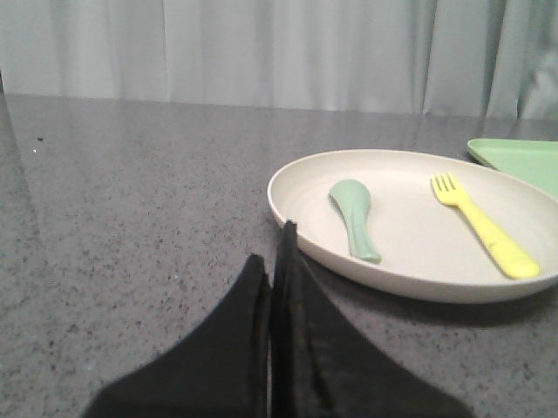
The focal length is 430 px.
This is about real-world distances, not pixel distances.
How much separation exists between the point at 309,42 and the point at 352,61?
0.259ft

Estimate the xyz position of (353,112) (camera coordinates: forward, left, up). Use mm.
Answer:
(744, -128, 134)

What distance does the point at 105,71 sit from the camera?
73.5 cm

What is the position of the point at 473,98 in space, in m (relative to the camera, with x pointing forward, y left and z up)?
(0.739, -0.333, 0.156)

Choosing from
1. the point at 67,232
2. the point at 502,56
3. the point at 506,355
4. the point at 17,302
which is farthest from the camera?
the point at 502,56

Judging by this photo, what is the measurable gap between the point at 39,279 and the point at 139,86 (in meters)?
0.541

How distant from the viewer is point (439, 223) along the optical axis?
1.168 feet

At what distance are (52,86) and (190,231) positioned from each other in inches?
22.41

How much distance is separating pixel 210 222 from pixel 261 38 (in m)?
0.462

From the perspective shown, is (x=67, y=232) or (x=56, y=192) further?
(x=56, y=192)

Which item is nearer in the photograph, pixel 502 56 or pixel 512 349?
pixel 512 349

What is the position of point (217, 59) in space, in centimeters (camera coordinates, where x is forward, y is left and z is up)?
(72.5, 10.5, 22.0)

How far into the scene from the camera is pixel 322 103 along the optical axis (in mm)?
754

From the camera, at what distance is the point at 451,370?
0.212 m

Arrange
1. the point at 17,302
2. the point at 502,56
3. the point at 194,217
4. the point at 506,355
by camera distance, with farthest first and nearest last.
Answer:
the point at 502,56, the point at 194,217, the point at 17,302, the point at 506,355

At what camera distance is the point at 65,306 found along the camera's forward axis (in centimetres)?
24.4

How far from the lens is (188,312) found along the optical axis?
0.798ft

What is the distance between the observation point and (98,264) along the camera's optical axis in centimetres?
28.3

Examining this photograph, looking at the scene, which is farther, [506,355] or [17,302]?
[17,302]

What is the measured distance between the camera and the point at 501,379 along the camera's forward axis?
207 millimetres

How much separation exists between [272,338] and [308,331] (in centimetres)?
3.1

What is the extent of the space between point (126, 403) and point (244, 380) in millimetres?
16

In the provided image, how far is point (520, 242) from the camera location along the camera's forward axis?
32.9 cm
